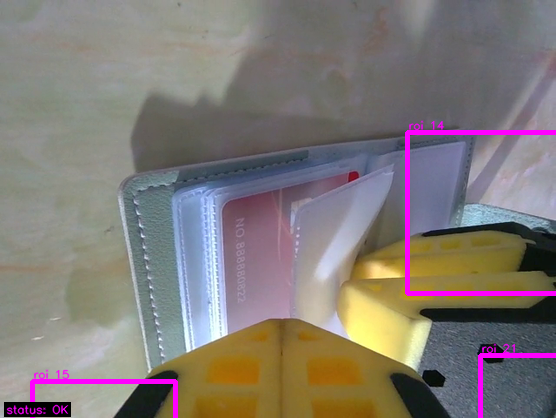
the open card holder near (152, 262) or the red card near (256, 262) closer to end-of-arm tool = red card
